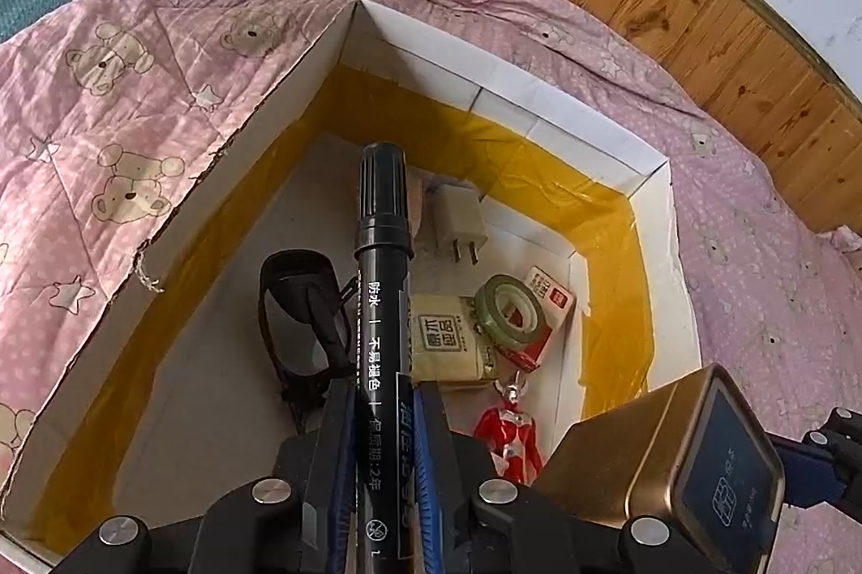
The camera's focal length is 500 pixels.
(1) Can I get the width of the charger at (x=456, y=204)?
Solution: About 3.5 centimeters, judging by the image.
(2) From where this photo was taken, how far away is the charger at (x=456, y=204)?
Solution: Depth: 33.7 centimeters.
